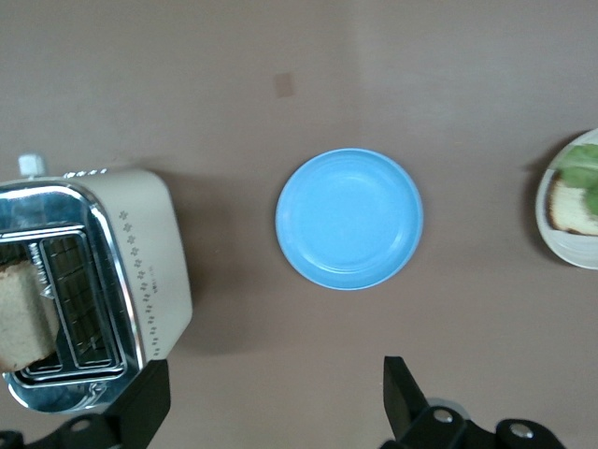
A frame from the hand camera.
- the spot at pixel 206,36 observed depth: 18 inches
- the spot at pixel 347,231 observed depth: 20 inches
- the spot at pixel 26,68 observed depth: 19 inches
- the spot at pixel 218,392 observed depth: 23 inches
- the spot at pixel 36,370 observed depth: 15 inches
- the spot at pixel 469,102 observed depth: 19 inches
